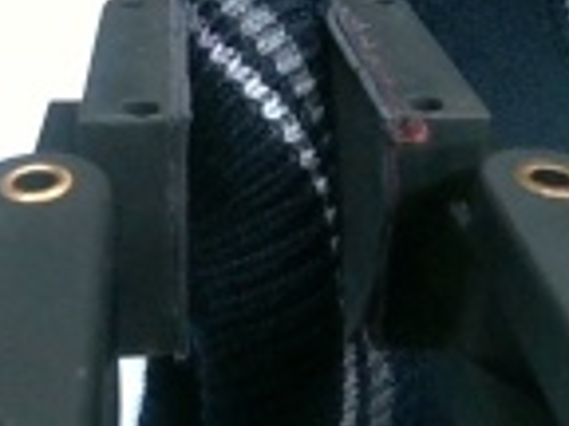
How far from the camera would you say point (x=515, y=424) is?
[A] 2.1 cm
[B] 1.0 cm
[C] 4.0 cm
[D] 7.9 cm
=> [D]
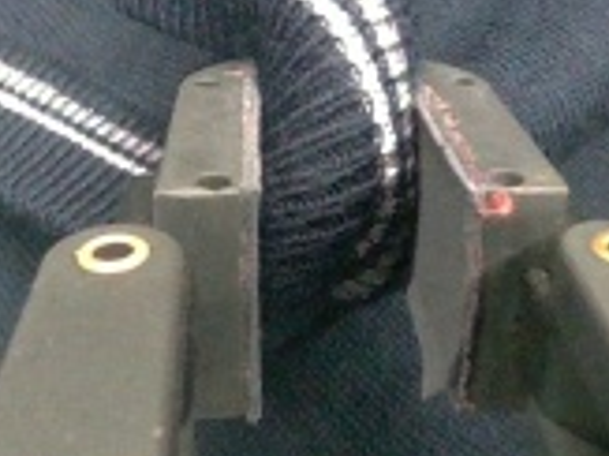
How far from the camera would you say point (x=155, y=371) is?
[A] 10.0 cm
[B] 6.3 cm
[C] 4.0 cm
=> [B]
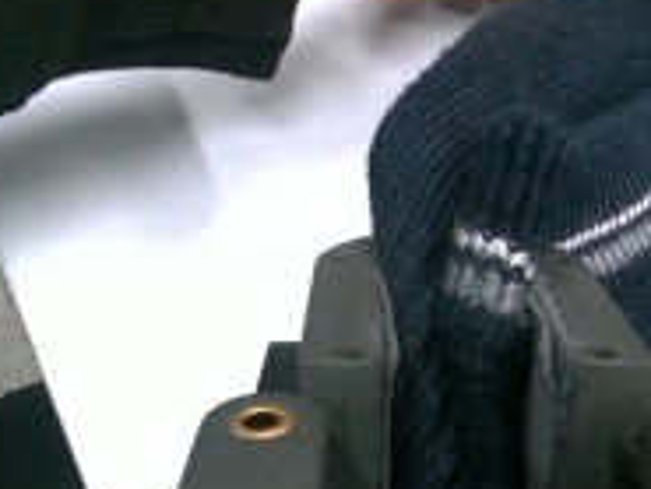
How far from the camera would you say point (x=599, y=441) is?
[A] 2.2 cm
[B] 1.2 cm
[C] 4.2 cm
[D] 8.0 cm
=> [D]
